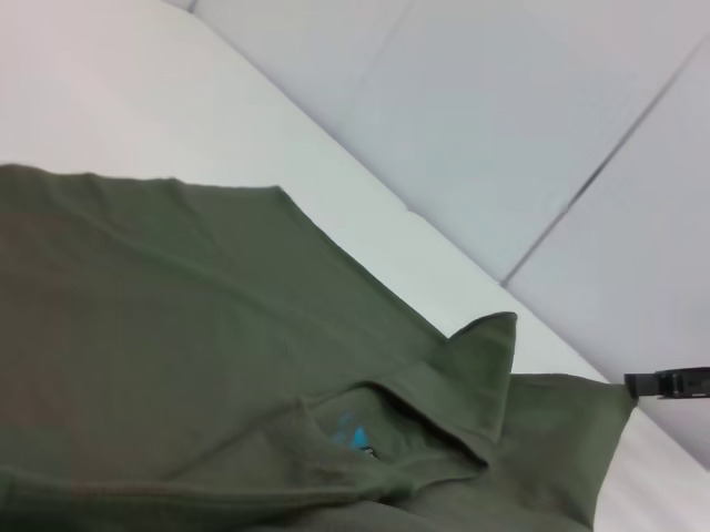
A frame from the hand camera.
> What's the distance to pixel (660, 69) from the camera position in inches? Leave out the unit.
33.6
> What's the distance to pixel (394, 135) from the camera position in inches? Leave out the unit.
41.3
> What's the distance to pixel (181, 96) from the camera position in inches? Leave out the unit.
31.6
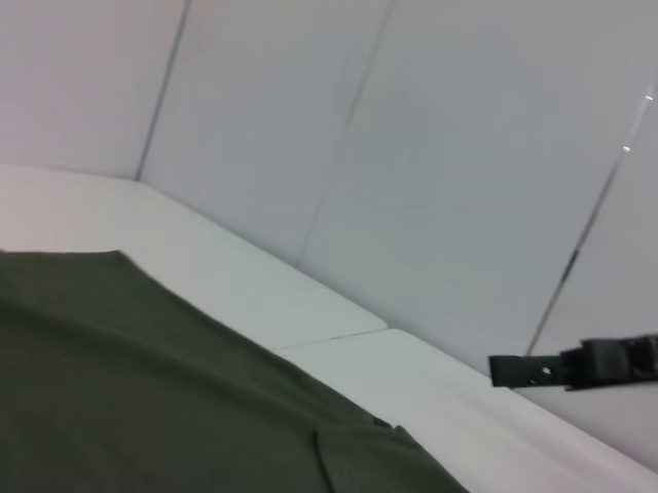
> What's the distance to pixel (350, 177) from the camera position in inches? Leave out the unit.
38.5
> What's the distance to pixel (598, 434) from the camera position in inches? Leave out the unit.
31.1
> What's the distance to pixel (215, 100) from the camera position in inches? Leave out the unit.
43.7
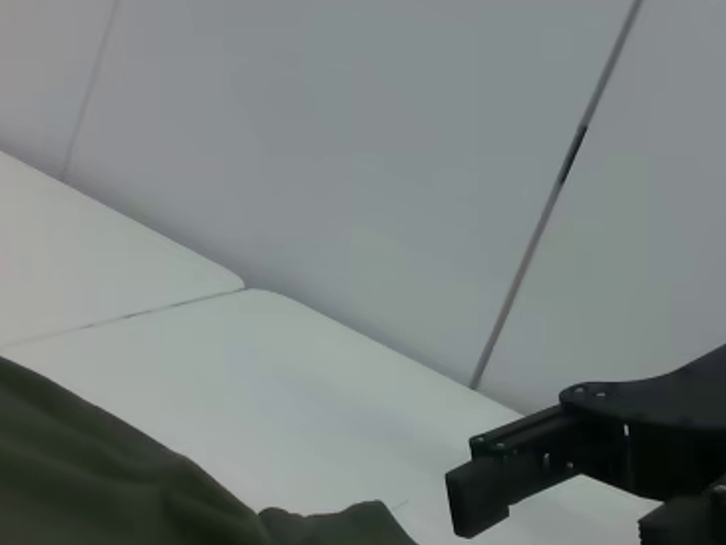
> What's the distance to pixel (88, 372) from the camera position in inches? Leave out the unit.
25.8
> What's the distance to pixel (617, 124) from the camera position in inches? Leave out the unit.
32.8
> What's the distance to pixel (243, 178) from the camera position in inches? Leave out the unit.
36.9
